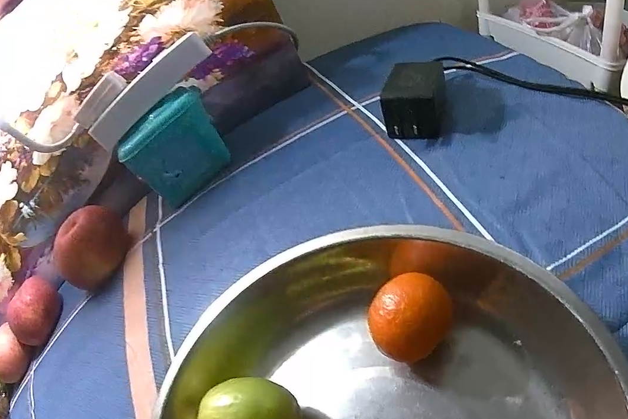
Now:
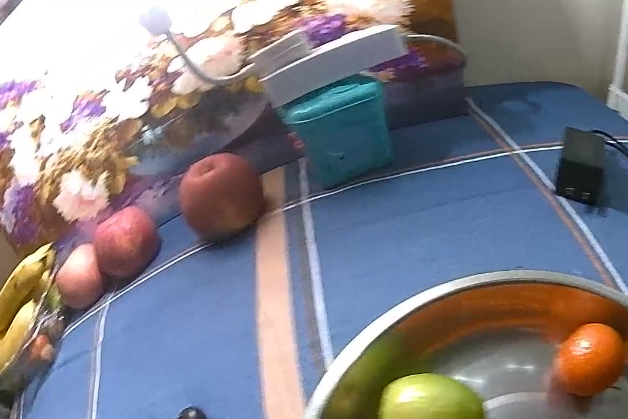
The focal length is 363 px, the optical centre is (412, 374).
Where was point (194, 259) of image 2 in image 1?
[84, 311]
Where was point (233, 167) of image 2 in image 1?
[90, 218]
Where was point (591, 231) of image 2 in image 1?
[429, 166]
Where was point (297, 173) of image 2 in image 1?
[156, 200]
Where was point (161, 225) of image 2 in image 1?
[60, 286]
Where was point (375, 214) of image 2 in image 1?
[212, 221]
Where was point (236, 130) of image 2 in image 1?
[94, 179]
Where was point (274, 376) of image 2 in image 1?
[142, 407]
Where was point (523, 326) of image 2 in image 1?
[339, 297]
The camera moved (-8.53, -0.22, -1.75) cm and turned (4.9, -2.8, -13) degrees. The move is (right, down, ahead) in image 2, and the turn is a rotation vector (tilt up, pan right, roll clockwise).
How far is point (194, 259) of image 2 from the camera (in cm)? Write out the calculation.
Match in image 1: (84, 311)
Lens distortion: too large to triangulate
Depth ≈ 27.6 cm
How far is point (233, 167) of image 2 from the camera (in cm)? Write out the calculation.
Match in image 1: (90, 218)
Lens distortion: too large to triangulate
Depth ≈ 24.0 cm
